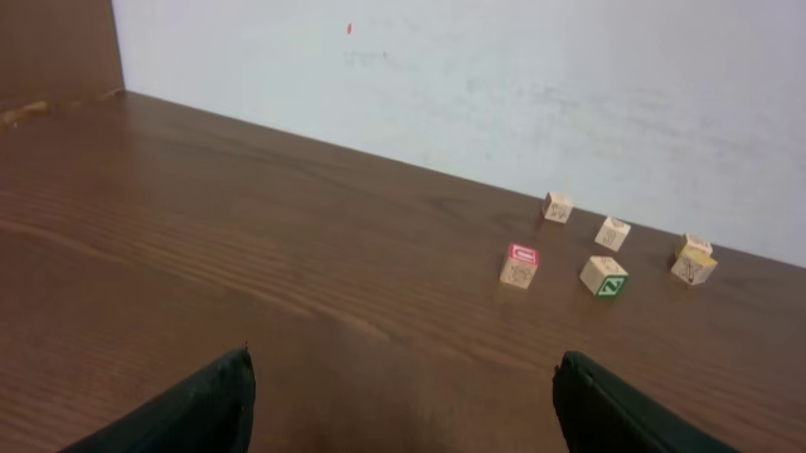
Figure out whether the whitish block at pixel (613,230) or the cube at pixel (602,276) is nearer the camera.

the cube

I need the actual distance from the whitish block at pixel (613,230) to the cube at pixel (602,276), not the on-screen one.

11.4 cm

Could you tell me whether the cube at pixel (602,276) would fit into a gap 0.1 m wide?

yes

